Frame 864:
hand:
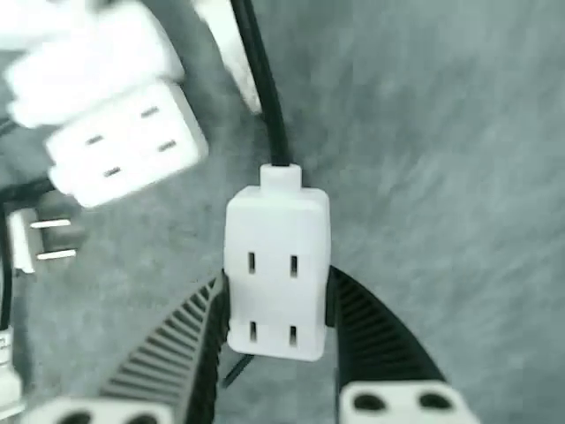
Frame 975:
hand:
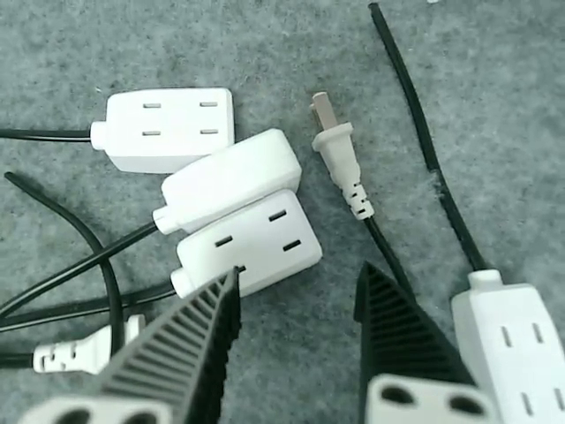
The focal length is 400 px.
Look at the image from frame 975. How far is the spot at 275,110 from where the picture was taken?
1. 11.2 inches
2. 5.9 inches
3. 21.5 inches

2.

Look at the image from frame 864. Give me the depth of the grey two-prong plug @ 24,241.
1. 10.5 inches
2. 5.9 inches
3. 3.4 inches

2.

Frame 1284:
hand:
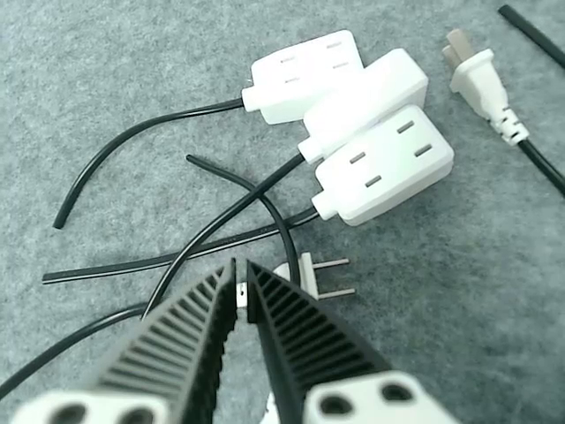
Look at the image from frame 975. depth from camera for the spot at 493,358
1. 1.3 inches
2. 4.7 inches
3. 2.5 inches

2.

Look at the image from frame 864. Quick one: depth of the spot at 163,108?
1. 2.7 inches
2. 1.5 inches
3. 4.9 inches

3.

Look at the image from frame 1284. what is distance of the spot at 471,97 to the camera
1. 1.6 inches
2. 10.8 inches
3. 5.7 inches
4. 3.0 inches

3.

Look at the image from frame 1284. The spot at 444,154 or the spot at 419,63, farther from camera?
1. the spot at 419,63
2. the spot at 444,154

1.

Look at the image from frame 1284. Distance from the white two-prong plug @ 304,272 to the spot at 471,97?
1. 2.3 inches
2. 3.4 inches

2.

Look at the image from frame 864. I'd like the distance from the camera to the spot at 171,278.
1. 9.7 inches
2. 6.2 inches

2.

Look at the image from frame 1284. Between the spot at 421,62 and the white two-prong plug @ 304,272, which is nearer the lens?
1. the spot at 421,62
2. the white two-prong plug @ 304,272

2.

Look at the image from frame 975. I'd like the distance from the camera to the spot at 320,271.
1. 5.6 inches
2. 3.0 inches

1.

